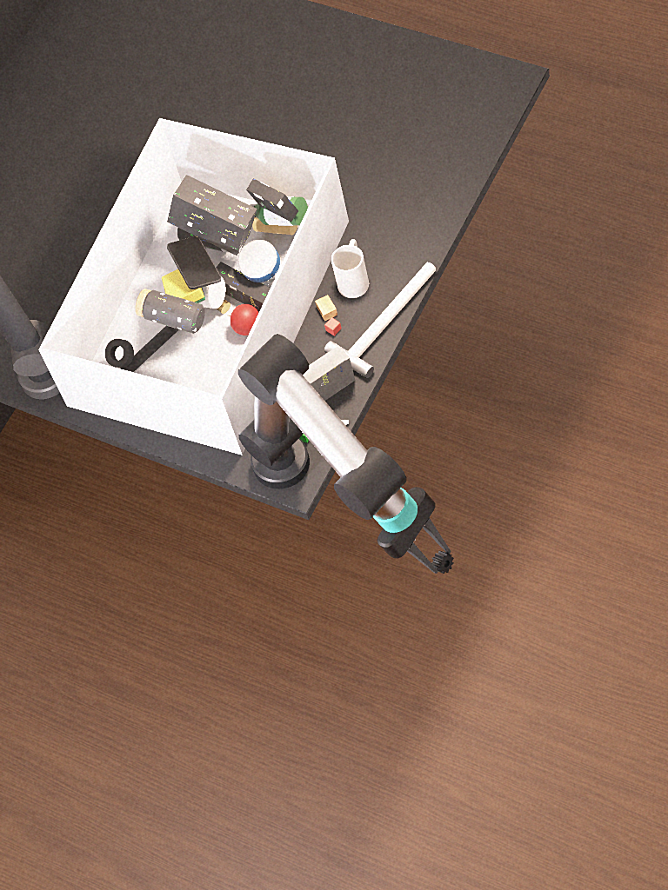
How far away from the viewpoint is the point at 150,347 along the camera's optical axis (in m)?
4.091

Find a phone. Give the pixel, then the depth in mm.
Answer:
(194,262), 4025 mm

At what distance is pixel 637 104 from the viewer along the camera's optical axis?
5372 millimetres

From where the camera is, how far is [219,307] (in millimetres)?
4119

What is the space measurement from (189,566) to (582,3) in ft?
6.608

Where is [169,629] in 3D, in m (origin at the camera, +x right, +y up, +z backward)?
(-0.401, -0.449, -4.782)

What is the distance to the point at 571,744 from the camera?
4495 millimetres

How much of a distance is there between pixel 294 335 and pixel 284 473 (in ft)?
1.110

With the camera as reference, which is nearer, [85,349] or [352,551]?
[85,349]

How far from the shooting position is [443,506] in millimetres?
4844

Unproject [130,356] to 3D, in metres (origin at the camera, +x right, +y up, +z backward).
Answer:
(-0.419, 0.182, -4.055)

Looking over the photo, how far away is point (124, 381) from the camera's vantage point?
3.871m

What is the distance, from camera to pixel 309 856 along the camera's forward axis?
4450 mm

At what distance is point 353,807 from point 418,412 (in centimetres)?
105.1

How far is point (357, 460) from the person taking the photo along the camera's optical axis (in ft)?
11.253

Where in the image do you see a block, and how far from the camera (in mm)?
[326, 308], 4083 mm

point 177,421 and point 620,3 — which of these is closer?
point 177,421

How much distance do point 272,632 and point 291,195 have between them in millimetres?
1126

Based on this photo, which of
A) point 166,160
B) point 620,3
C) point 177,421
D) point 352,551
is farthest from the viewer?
point 620,3
